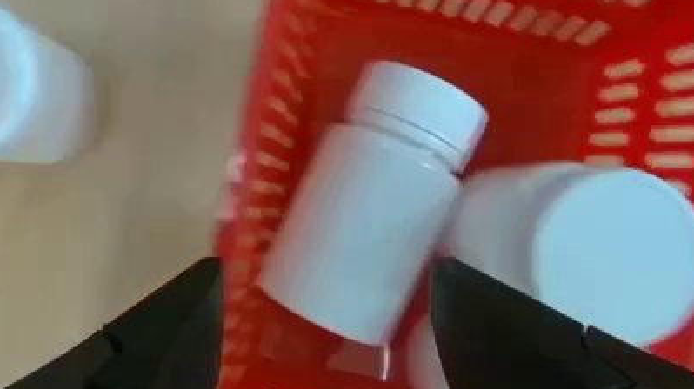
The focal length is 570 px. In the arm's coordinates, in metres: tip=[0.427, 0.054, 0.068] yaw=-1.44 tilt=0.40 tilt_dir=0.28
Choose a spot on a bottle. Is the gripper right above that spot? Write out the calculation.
Bottle: at (380, 186)
Going straight down, the gripper lands at: (335, 267)
Error right in the image ≈ 0.011 m
Error up in the image ≈ 0.021 m
Image right, in the arm's axes = (cos(yaw), sin(yaw)) = (cos(-1.44), sin(-1.44)) = (0.130, -0.991)
Image up, in the arm's axes = (-sin(yaw), cos(yaw)) = (0.991, 0.130)
Move = error right × image right + error up × image up = 0.011 × (0.130, -0.991) + 0.021 × (0.991, 0.130) = (0.022, -0.008) m
Goal = tip + move = (0.427, 0.054) + (0.022, -0.008) = (0.449, 0.046) m
Distance to move = √(0.022² + (-0.008)²) = 0.023 m
Lined up (within 0.02 m)? 0.023 ≥ 0.02, so no
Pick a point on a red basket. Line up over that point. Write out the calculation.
Red basket: at (595, 18)
Going straight down, the gripper lands at: (335, 267)
Error right in the image ≈ 0.075 m
Error up in the image ≈ 0.069 m
Image right, in the arm's axes = (cos(yaw), sin(yaw)) = (cos(-1.44), sin(-1.44)) = (0.130, -0.991)
Image up, in the arm's axes = (-sin(yaw), cos(yaw)) = (0.991, 0.130)
Move = error right × image right + error up × image up = 0.075 × (0.130, -0.991) + 0.069 × (0.991, 0.130) = (0.078, -0.065) m
Goal = tip + move = (0.427, 0.054) + (0.078, -0.065) = (0.505, -0.011) m
Distance to move = √(0.078² + (-0.065)²) = 0.102 m
Lined up before moving (within 0.02 m)? 0.102 ≥ 0.02, so no
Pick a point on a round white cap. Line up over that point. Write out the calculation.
Round white cap: at (421, 106)
Going straight down, the gripper lands at: (335, 267)
Error right in the image ≈ 0.021 m
Error up in the image ≈ 0.041 m
Image right, in the arm's axes = (cos(yaw), sin(yaw)) = (cos(-1.44), sin(-1.44)) = (0.130, -0.991)
Image up, in the arm's axes = (-sin(yaw), cos(yaw)) = (0.991, 0.130)
Move = error right × image right + error up × image up = 0.021 × (0.130, -0.991) + 0.041 × (0.991, 0.130) = (0.043, -0.015) m
Goal = tip + move = (0.427, 0.054) + (0.043, -0.015) = (0.470, 0.039) m
Distance to move = √(0.043² + (-0.015)²) = 0.046 m
Lined up before moving (within 0.02 m)? 0.046 ≥ 0.02, so no
